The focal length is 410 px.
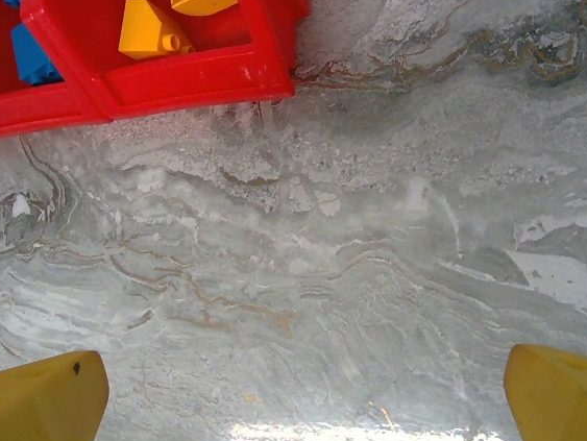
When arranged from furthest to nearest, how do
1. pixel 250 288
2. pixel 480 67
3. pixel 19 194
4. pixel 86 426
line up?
pixel 19 194 > pixel 250 288 > pixel 480 67 > pixel 86 426

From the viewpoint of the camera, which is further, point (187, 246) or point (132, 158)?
point (132, 158)

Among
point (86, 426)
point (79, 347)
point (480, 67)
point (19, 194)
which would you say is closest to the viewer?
point (86, 426)

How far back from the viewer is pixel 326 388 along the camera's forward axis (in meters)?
0.215

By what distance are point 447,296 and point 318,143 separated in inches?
4.06

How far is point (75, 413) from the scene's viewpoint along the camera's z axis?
84 millimetres

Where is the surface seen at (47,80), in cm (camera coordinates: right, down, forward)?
(-16.7, -9.5, 27.6)

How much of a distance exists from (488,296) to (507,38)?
0.121m

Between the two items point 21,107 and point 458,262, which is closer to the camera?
point 458,262

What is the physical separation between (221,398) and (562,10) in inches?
10.43

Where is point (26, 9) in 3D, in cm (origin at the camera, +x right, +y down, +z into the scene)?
(-13.3, -10.5, 20.2)

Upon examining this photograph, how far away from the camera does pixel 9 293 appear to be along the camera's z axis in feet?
1.063

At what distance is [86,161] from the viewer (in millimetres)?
295

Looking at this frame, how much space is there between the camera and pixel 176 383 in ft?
0.836

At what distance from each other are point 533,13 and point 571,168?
0.242 feet

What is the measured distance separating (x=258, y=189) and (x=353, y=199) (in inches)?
2.27

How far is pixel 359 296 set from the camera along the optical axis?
0.210 meters

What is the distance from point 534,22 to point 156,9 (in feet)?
0.648

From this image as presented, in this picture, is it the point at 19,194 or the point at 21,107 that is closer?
the point at 21,107

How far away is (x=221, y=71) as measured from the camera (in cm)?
20.1

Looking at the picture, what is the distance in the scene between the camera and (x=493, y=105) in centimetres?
18.7

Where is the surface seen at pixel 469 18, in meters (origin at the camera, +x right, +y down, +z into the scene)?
(0.085, -0.098, 0.192)

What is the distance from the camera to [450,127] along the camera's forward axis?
195 mm
